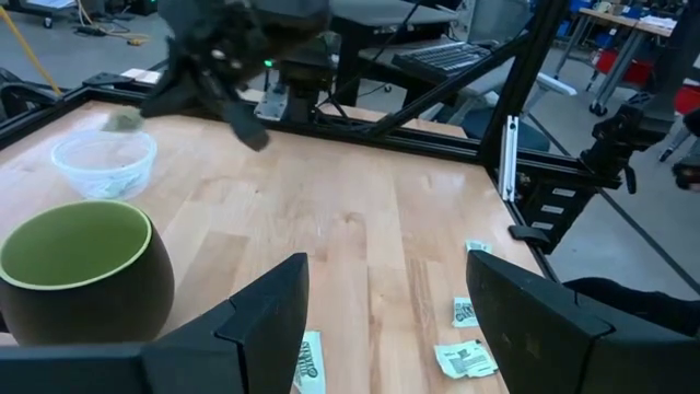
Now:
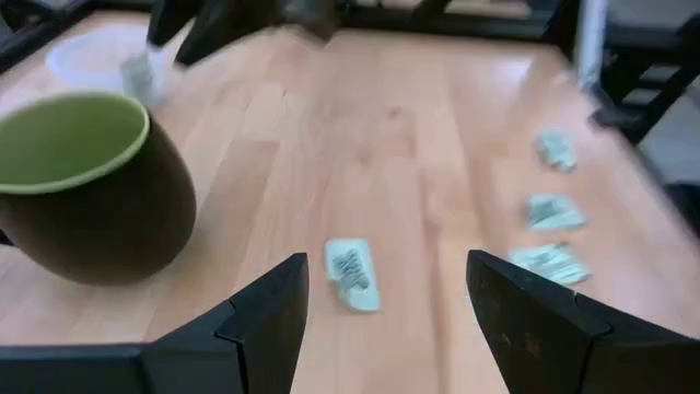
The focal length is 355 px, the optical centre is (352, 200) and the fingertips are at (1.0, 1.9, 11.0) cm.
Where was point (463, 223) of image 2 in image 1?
[400, 320]
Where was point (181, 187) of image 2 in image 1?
[167, 281]
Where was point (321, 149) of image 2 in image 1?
[285, 245]
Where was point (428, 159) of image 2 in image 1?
[375, 260]
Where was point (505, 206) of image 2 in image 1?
[436, 305]
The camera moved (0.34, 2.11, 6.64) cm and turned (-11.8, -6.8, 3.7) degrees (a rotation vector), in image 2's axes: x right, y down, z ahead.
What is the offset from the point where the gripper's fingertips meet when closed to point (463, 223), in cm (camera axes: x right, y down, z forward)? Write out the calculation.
In image 1: (400, 320)
Lens distortion: small
With the camera's turn undone = (400, 320) rotated by (11.8, 6.8, -3.7) degrees = (446, 240)
Parallax in x = 446 - 463 = -17 px
Pixels from centre = 446 - 352 = 94 px
Depth = (focal length · move right - pixels from centre · move ahead) / parallax = (355 · 0.34 - 94 · 6.64) / (-17) = (120.7 - 624.16) / (-17) = -503.46 / (-17) = 29.6 cm
Right of the camera = (x - centre x) · depth / focal length = (463 - 352) · 29.6 / 355 = 9.3 cm
Down from the camera = (y - centre y) · depth / focal length = (223 - 200) · 29.6 / 355 = 1.9 cm
From the fingertips = (right, down, depth) - fingertips = (9.3, 1.9, 29.6) - (1.0, 1.9, 11.0) = (8.3, 0.0, 18.6) cm
Would closing now pinch that exact spot? no
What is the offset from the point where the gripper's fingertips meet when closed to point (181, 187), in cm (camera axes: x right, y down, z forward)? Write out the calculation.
In image 1: (167, 281)
Lens distortion: small
With the camera's turn undone = (167, 281) rotated by (11.8, 6.8, -3.7) degrees = (225, 214)
Parallax in x = 225 - 181 = 44 px
Pixels from centre = 225 - 352 = -127 px
Depth = (focal length · move right - pixels from centre · move ahead) / parallax = (355 · 0.34 - (-127) · 6.64) / 44 = (120.7 - (-843.28)) / 44 = 963.98 / 44 = 21.9 cm
Right of the camera ≈ -10.7 cm
Down from the camera ≈ -0.8 cm
From the fingertips = (right, down, depth) - fingertips = (-10.7, -0.8, 21.9) - (1.0, 1.9, 11.0) = (-11.7, -2.7, 10.9) cm
Would closing now pinch that exact spot? no
